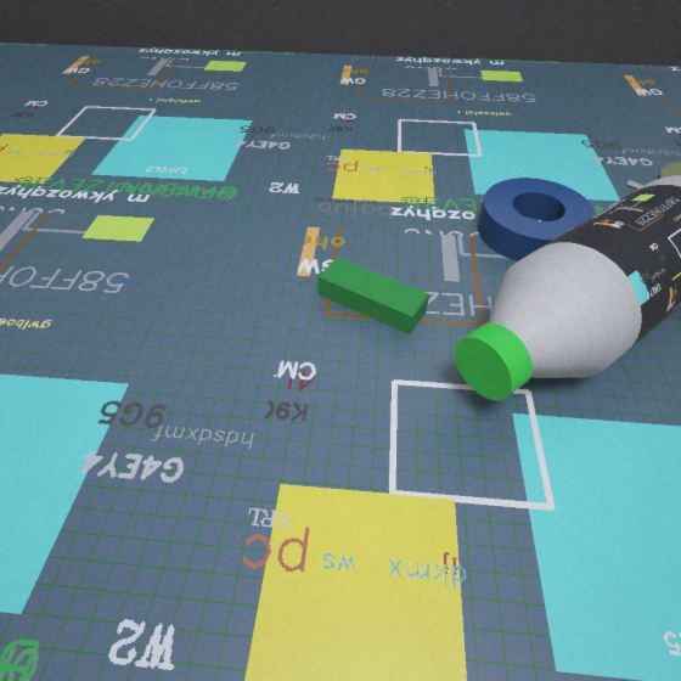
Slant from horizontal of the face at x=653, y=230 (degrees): 10
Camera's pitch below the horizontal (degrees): 49
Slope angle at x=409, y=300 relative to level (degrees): 0
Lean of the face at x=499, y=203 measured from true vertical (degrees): 90
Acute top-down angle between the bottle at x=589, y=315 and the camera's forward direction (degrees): 53
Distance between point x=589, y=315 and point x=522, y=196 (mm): 146
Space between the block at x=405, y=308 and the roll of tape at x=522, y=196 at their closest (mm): 73
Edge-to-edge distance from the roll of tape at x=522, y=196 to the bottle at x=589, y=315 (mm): 7
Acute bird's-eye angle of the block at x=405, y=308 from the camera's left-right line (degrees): 32
